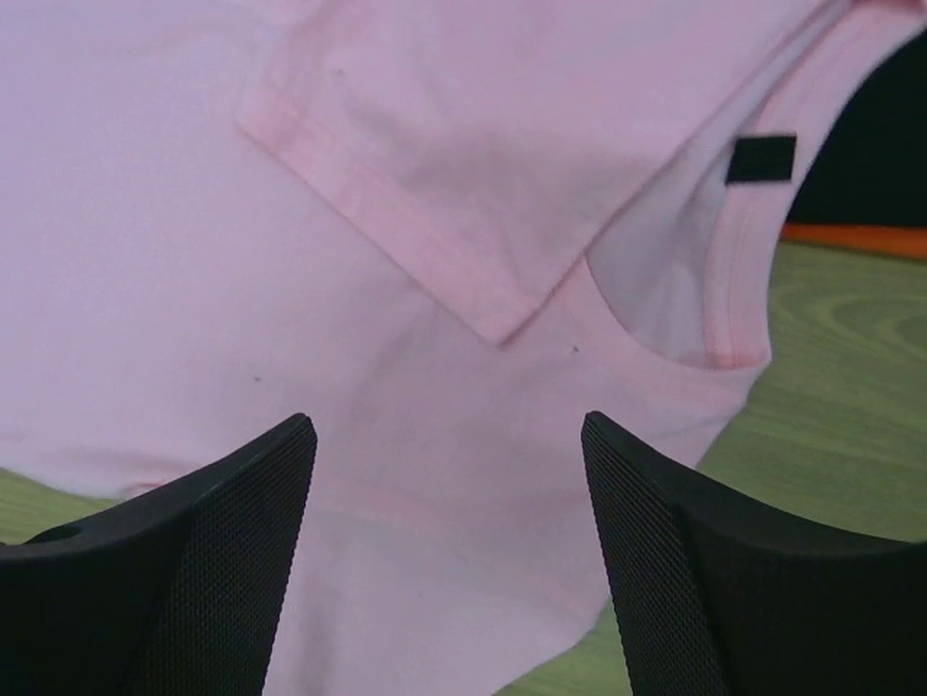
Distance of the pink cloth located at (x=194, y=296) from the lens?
263 mm.
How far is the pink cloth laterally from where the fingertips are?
119 mm left.
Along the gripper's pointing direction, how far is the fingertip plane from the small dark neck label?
100 mm.
